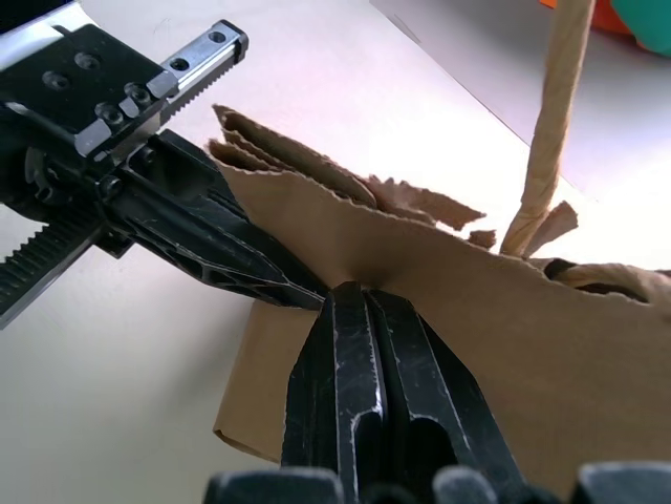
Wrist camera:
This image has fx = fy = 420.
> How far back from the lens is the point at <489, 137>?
0.24 m.
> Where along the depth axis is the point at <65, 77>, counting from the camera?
0.10 m.
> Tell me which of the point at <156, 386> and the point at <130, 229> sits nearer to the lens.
The point at <130, 229>.
